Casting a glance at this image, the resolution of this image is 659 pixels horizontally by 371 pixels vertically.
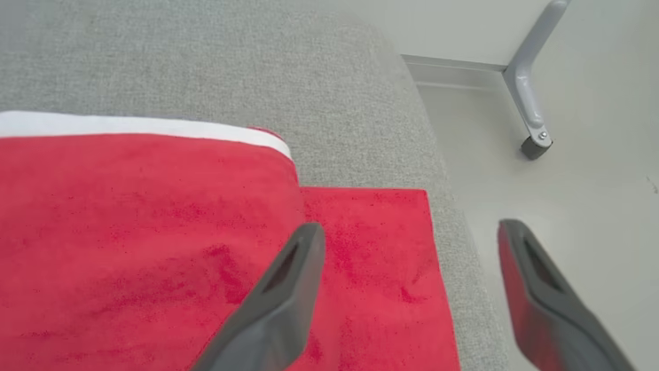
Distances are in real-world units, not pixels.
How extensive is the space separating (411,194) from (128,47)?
20.9 cm

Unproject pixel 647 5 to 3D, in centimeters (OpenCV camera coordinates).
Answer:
(127.6, -73.1, 160.4)

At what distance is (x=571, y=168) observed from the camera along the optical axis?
3.587 feet

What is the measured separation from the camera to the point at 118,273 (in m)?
0.158

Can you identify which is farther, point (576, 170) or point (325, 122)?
point (576, 170)

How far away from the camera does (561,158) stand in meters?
1.101

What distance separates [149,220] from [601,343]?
152mm

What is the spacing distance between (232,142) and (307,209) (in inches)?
1.83

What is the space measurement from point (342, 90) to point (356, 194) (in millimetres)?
135

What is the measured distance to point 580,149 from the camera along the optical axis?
3.809 feet

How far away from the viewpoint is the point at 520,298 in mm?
82

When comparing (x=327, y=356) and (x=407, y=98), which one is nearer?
(x=327, y=356)

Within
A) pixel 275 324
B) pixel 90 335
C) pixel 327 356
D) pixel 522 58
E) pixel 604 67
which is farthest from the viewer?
pixel 604 67

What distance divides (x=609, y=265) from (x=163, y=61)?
0.998 m

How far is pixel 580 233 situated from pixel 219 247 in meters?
1.009

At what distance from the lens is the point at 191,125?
0.203 metres

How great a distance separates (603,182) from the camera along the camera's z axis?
1115 mm

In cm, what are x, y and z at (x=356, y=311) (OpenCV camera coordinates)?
(1.3, 5.8, 20.0)

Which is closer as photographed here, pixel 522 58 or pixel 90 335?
pixel 90 335

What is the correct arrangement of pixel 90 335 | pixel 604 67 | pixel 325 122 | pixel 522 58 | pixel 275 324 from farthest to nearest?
pixel 604 67
pixel 522 58
pixel 325 122
pixel 90 335
pixel 275 324

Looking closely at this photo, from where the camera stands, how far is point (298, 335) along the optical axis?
0.295 ft

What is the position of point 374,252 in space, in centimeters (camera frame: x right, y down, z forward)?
(2.3, 3.4, 21.7)

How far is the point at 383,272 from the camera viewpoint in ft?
0.702
